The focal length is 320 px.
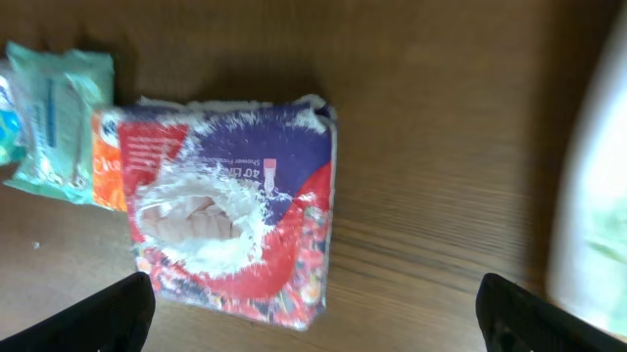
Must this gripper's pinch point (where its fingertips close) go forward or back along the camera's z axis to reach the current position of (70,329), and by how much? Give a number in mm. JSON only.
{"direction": "back", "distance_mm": 33}

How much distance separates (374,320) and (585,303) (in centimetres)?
11.8

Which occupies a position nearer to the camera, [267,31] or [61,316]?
[61,316]

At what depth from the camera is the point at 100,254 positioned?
29.0 centimetres

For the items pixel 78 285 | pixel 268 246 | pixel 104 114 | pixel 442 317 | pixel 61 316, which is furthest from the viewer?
pixel 78 285

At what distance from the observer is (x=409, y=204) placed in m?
0.193

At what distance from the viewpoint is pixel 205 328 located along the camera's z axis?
264 millimetres

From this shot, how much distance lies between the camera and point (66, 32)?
10.11 inches

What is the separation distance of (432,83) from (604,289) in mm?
144

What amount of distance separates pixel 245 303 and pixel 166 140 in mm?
100

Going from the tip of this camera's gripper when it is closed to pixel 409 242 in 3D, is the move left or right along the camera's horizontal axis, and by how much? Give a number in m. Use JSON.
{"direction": "right", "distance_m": 0.062}

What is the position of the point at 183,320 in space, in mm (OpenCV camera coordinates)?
(-109, 125, 271)

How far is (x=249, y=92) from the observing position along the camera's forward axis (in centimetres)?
21.4

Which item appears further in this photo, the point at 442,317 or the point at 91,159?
the point at 91,159

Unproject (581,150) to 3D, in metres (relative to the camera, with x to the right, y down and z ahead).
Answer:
(0.139, -0.013, 0.161)

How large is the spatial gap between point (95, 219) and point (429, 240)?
28.1 cm

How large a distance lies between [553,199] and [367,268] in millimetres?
112

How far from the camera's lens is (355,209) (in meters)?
0.205

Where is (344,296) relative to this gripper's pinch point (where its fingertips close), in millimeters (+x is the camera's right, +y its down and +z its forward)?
(23, 49, 123)

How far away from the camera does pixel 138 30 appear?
234 millimetres

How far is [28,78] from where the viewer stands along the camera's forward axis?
0.736 ft

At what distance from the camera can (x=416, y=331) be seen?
20.6cm

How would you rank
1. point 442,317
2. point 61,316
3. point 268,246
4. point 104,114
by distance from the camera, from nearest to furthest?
point 61,316 < point 268,246 < point 442,317 < point 104,114

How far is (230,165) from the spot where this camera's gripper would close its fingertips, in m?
0.085

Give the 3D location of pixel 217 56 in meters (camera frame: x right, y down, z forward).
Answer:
(-0.064, -0.081, 0.217)

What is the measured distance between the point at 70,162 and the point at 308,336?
0.218m

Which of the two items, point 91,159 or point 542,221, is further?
point 91,159
